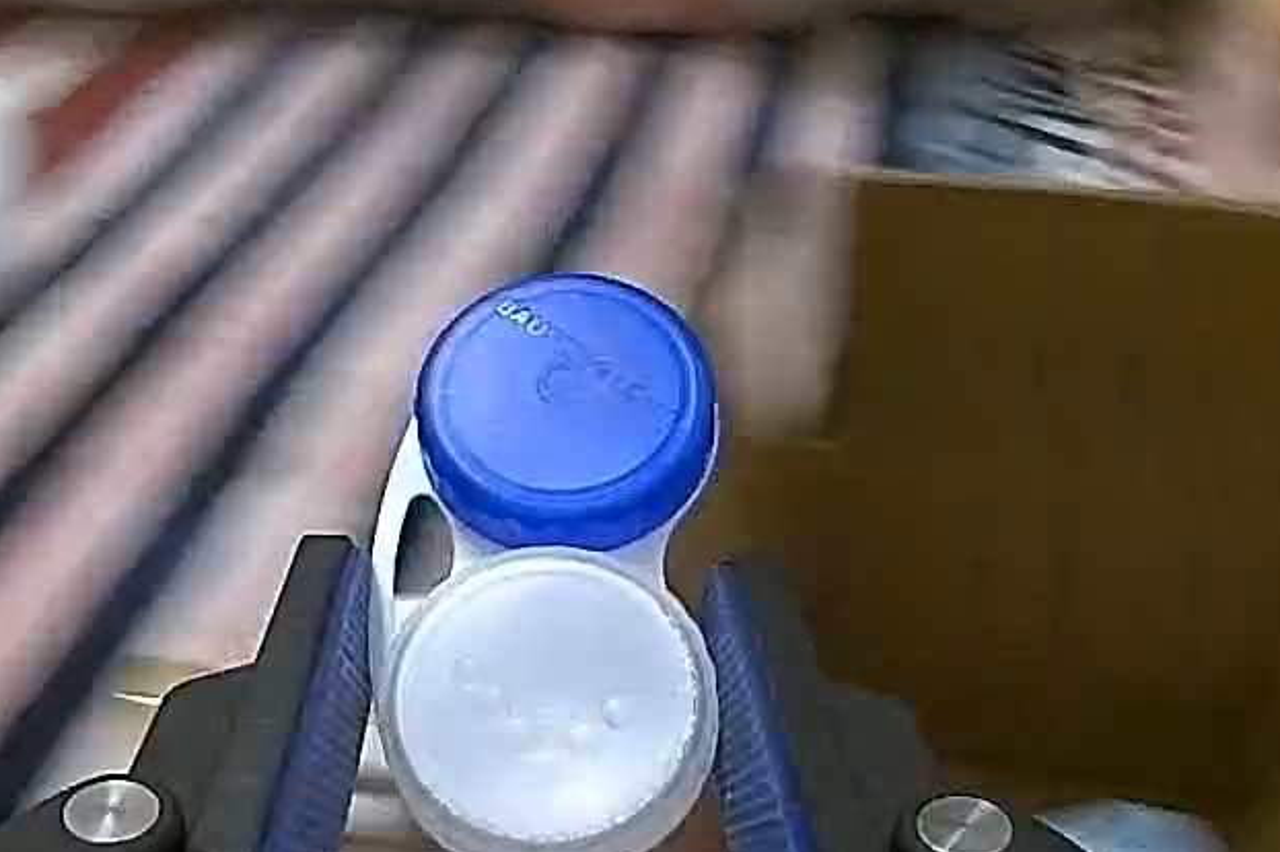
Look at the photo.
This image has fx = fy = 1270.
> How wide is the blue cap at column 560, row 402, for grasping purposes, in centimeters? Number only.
2.8
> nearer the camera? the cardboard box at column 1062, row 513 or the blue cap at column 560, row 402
blue cap
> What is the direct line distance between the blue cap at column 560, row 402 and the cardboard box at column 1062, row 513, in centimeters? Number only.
18.9
